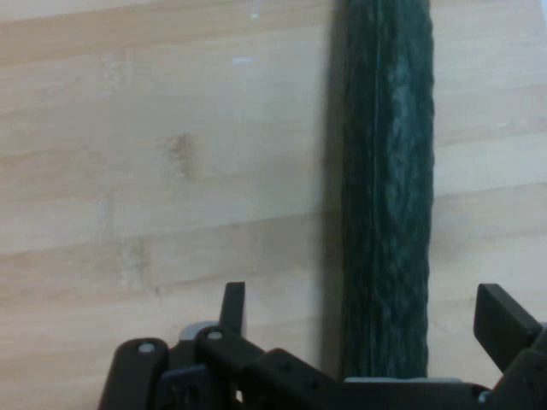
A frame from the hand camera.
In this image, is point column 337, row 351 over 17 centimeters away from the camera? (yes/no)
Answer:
Yes
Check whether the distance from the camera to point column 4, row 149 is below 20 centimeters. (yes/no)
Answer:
No
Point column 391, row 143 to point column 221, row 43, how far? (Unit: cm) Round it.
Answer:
Roughly 11 centimeters
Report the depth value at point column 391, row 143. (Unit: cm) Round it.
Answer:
Roughly 21 centimeters
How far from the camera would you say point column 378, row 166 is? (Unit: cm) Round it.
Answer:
Roughly 21 centimeters
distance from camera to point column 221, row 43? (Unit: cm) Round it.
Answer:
Roughly 26 centimeters
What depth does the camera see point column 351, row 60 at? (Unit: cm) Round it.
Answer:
Roughly 23 centimeters
